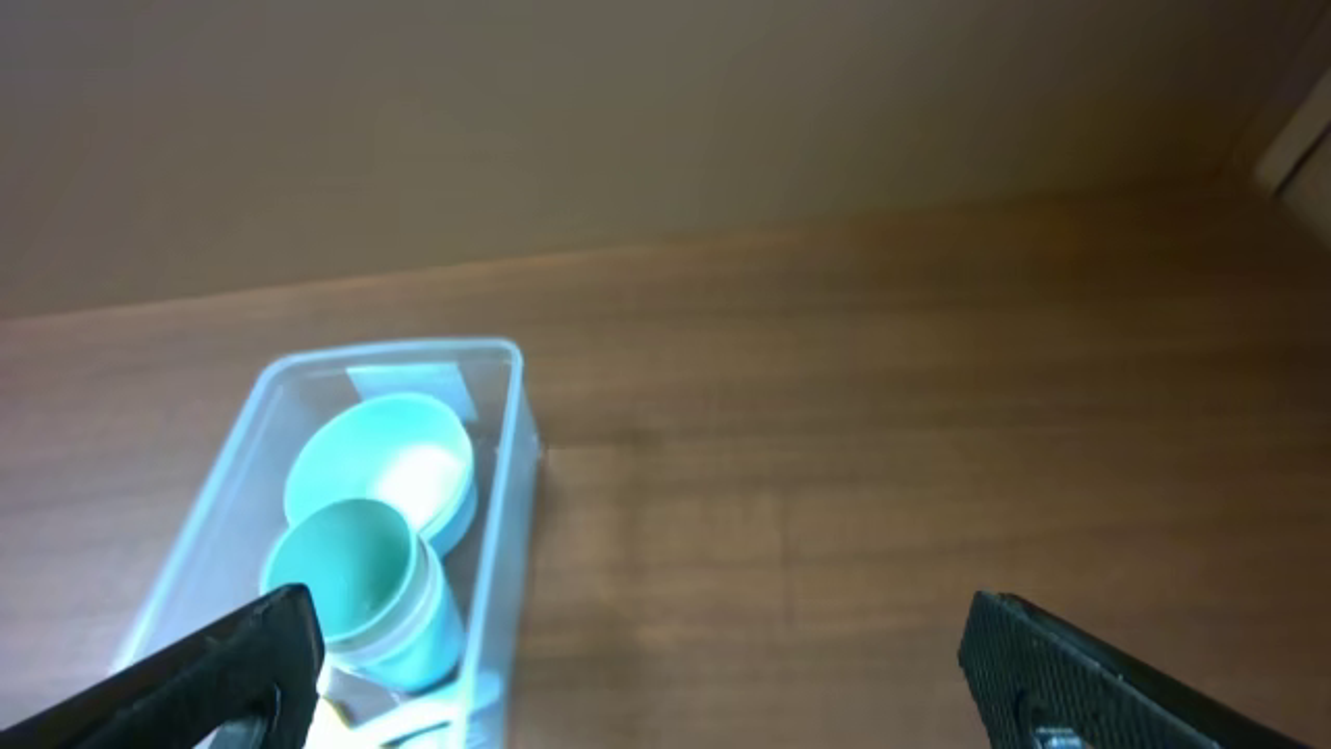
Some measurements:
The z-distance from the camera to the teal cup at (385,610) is 32 centimeters.
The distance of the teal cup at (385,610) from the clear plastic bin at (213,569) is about 15 centimeters.
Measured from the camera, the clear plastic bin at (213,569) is 39 centimeters away.
